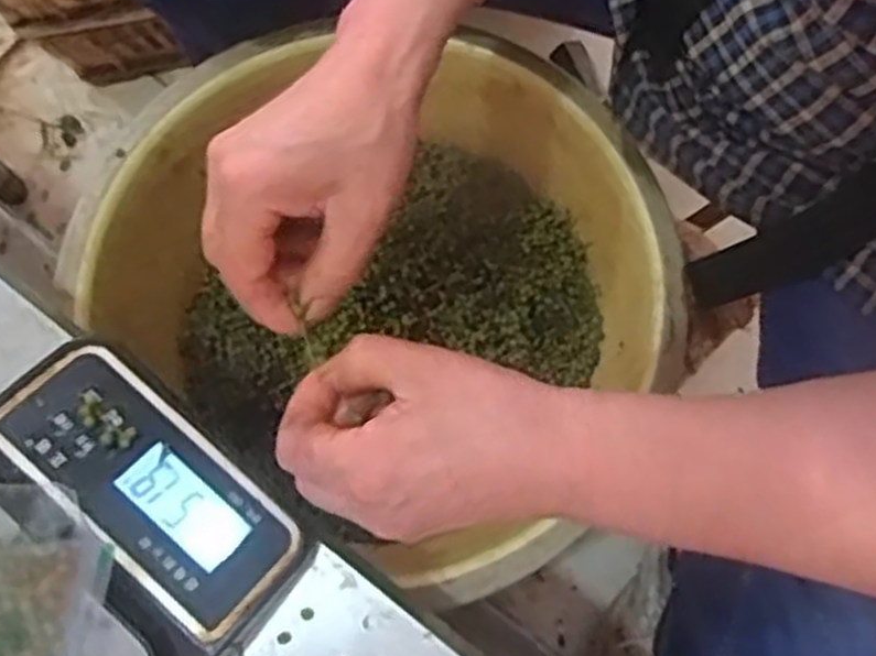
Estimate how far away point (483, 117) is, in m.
0.52
